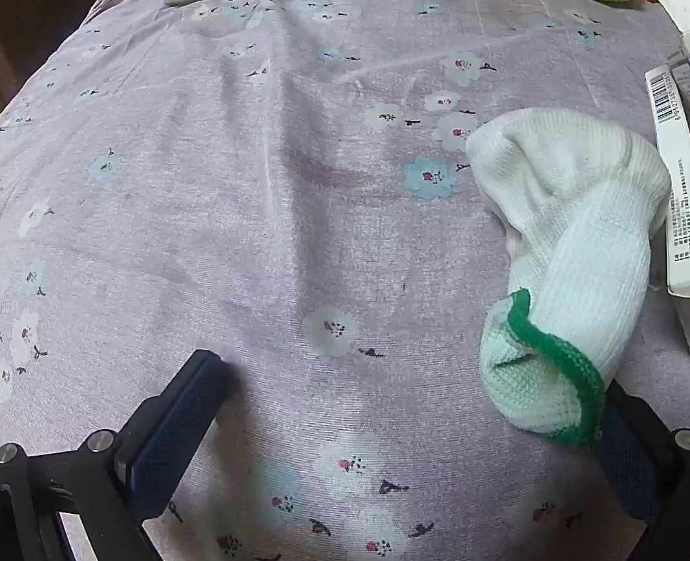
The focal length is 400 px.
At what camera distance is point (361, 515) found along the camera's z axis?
9.7 cm

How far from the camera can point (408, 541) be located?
0.301ft

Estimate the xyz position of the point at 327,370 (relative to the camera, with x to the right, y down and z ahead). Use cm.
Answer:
(-0.6, 2.7, 11.7)

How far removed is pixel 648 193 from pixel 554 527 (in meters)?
0.095

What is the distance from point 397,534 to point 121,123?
23.6 centimetres

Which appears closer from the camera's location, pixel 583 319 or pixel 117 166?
pixel 583 319

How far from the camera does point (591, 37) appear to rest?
0.199 metres

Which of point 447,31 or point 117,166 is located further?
point 447,31

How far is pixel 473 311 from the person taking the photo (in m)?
0.122

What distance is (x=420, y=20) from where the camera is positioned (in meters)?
0.214

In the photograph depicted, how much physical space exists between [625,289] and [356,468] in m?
0.083

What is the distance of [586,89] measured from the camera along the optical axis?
0.170 metres

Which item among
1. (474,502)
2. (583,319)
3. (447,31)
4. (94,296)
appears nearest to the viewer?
(583,319)

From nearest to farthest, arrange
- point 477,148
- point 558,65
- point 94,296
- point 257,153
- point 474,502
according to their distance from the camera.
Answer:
point 474,502, point 477,148, point 94,296, point 257,153, point 558,65

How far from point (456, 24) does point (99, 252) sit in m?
0.242

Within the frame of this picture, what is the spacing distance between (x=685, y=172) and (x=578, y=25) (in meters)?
0.204

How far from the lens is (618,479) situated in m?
0.068

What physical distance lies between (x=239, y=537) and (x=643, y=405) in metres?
0.113

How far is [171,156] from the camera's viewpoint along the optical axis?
171 millimetres

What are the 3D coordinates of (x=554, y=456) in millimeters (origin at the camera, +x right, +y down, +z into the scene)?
(59, 54, 97)

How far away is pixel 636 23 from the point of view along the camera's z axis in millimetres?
212

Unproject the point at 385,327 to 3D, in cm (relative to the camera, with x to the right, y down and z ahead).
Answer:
(1.2, 1.5, 12.2)

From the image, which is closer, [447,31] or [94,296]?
[94,296]
